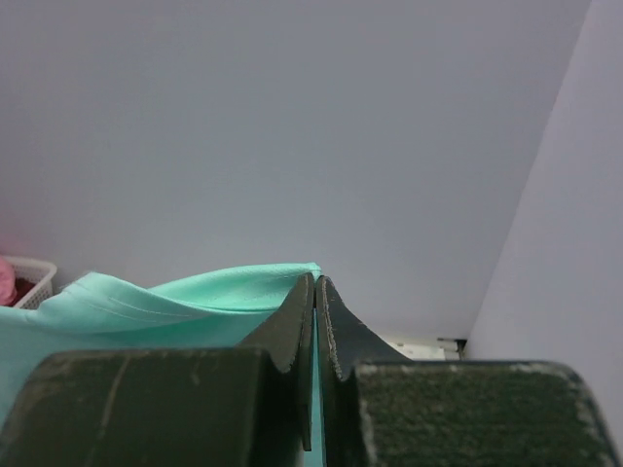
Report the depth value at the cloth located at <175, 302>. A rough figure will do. 15 centimetres
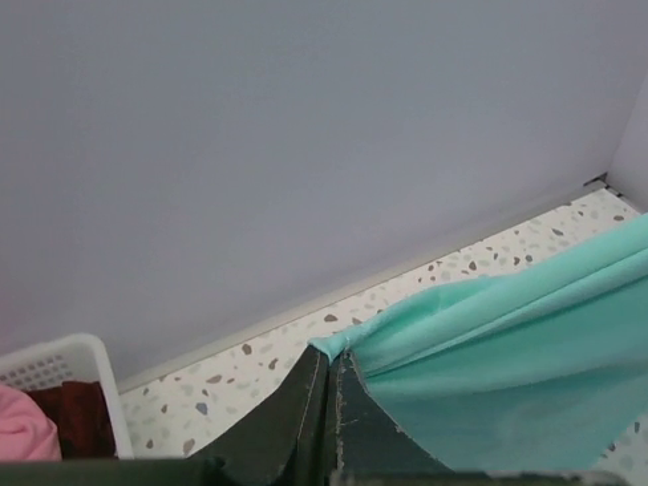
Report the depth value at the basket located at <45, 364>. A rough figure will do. 63 centimetres
